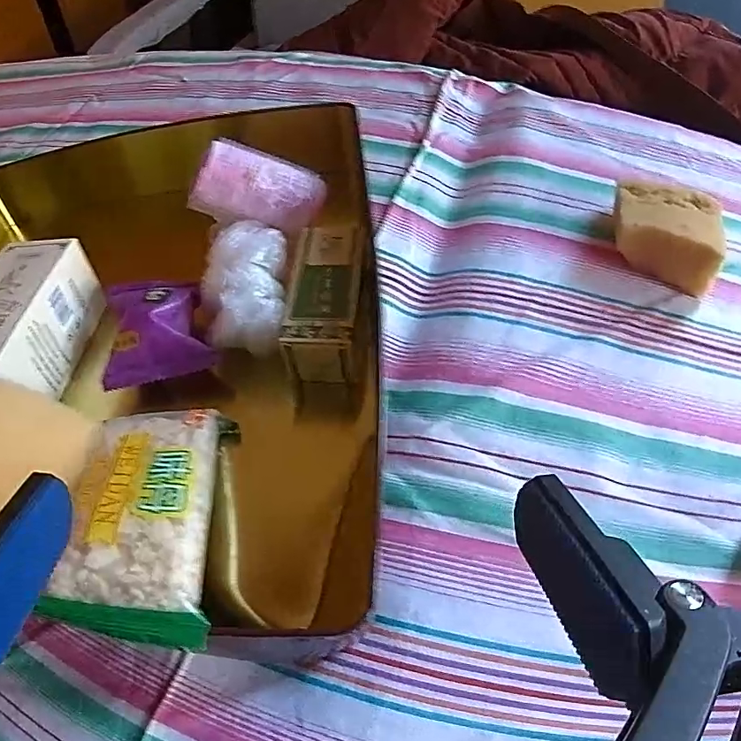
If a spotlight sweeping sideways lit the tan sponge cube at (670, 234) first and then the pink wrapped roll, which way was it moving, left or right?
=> Left
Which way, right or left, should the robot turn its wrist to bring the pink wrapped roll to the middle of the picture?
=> Left
